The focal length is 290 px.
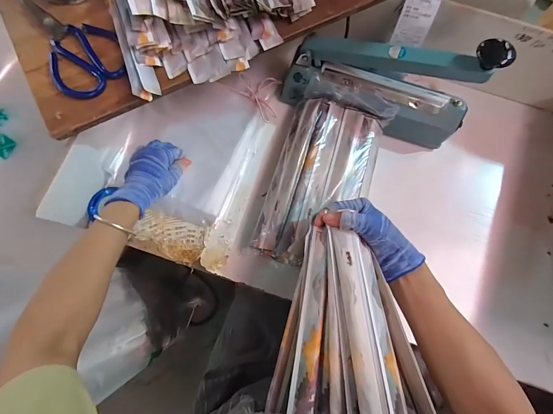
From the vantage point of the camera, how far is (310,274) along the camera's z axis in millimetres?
360

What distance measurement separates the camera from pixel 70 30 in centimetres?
37.4

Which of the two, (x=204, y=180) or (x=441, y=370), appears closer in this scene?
(x=441, y=370)

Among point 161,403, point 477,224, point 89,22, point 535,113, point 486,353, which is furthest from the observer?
point 161,403

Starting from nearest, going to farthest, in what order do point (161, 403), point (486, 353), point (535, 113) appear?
point (486, 353) < point (535, 113) < point (161, 403)

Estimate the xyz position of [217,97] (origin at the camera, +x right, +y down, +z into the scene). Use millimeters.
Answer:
(-110, -202, 521)

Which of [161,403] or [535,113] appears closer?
[535,113]

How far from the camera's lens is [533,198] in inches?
21.00

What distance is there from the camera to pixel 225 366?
1.534 feet

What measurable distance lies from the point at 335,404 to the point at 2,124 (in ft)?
2.864

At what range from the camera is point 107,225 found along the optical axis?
0.360 m

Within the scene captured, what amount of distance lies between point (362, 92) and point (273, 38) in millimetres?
178

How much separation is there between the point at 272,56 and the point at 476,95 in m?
0.404

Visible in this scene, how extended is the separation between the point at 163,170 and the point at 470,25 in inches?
21.26

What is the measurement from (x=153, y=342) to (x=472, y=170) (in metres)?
0.691

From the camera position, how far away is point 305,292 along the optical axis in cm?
35.5

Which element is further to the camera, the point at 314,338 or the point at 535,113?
the point at 535,113

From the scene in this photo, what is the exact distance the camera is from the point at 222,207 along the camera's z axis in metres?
0.484

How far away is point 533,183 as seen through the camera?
1.778ft

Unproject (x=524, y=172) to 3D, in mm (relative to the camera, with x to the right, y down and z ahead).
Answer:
(455, -64, 539)

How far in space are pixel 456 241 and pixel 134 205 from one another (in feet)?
1.771

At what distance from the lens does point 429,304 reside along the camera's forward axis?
1.115 ft

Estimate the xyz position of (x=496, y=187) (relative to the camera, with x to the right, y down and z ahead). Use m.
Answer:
(0.379, -0.034, 0.508)
